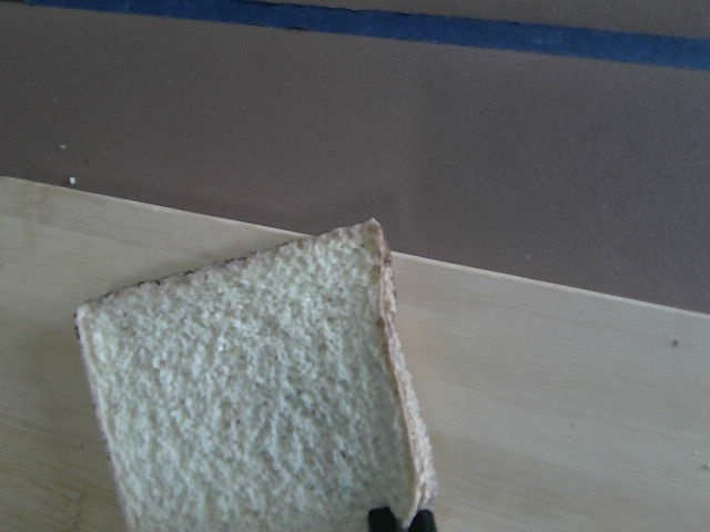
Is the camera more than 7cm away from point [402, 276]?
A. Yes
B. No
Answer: A
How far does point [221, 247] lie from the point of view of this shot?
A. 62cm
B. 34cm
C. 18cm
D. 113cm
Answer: C
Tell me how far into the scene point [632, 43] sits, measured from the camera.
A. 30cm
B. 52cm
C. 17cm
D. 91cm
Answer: C
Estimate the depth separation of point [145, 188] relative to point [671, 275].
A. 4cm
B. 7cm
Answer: A
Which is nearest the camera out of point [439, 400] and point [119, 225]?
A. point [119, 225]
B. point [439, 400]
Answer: B
